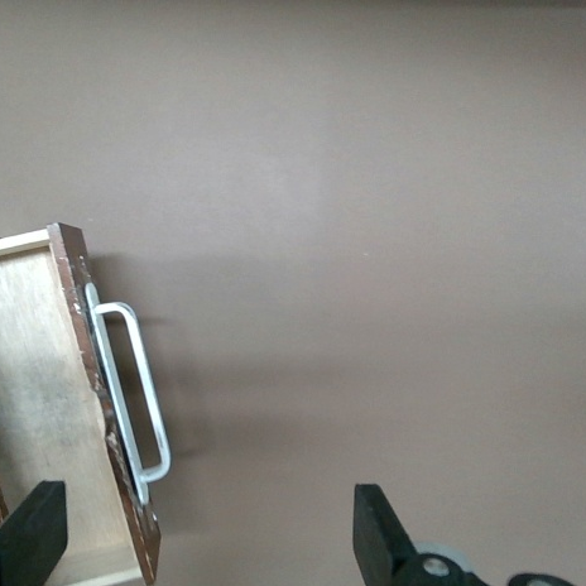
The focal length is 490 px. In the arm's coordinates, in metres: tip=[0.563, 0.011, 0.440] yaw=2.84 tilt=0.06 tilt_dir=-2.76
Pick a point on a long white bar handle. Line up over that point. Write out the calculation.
Long white bar handle: at (150, 474)
Going straight down, the gripper lands at: (212, 307)
Error right in the picture ≈ -0.060 m
Error up in the picture ≈ -0.139 m
Picture right, in the arm's axes = (cos(yaw), sin(yaw)) = (cos(2.84), sin(2.84)) = (-0.955, 0.297)
Picture up, in the arm's axes = (-sin(yaw), cos(yaw)) = (-0.297, -0.955)
Move = error right × picture right + error up × picture up = -0.060 × (-0.955, 0.297) + (-0.139) × (-0.297, -0.955) = (0.099, 0.115) m
Target = tip + move = (0.563, 0.011) + (0.099, 0.115) = (0.662, 0.126) m
Length of the move = √(0.099² + 0.115²) = 0.152 m
Lined up to begin with (within 0.02 m)? 0.152 ≥ 0.02, so no
